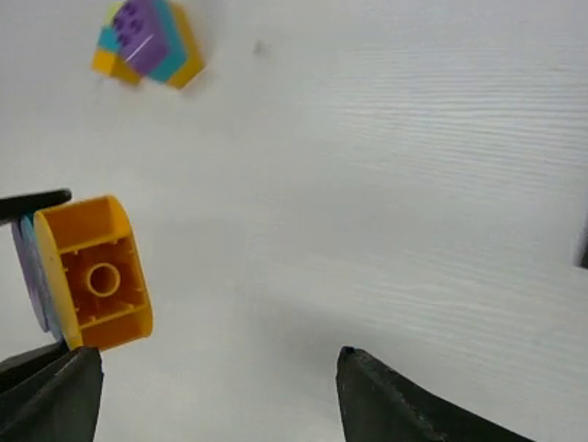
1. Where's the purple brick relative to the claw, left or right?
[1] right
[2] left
[2] left
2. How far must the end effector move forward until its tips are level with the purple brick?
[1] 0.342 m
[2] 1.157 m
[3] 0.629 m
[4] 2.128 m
[1] 0.342 m
